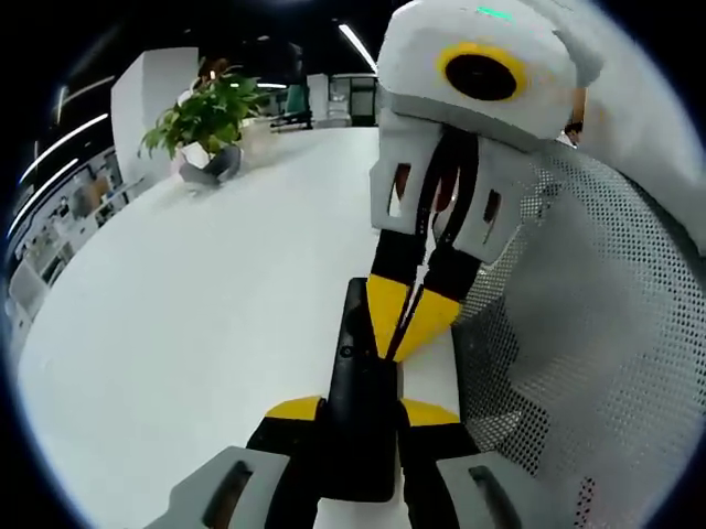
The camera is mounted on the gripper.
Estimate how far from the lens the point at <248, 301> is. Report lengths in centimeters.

18.7 cm

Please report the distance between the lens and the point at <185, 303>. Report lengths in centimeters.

18.1 cm

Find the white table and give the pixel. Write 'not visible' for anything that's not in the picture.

<199, 309>

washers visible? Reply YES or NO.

NO

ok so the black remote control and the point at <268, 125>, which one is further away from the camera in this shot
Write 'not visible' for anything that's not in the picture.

the point at <268, 125>

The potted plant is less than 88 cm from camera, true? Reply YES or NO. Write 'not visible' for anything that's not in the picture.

YES

